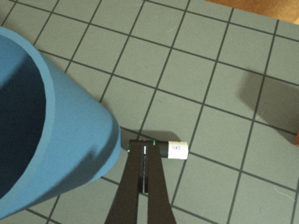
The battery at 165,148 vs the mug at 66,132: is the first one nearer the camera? No
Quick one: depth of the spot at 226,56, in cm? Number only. 17.9
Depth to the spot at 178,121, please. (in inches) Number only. 6.6
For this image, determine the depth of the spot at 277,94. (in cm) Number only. 16.8
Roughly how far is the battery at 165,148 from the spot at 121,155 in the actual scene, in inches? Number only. 1.7
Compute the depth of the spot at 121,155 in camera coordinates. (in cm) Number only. 16.2
